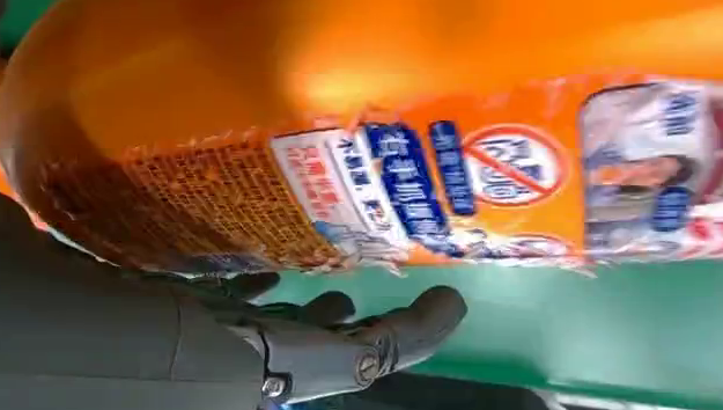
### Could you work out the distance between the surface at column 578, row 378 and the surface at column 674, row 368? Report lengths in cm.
13.6

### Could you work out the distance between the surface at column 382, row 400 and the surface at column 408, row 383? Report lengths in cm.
4.5

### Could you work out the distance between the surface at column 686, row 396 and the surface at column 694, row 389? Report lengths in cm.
4.0

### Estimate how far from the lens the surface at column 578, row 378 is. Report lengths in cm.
55.0

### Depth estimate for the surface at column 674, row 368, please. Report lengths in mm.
426

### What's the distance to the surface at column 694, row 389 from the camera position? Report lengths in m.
0.486

